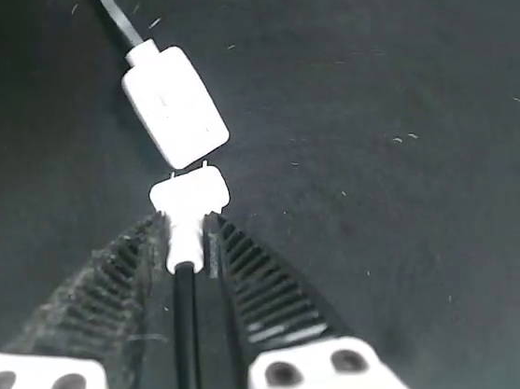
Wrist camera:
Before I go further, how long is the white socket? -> 2.3 inches.
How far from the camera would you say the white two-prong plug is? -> 5.4 inches.
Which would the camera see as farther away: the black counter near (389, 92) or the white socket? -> The black counter.
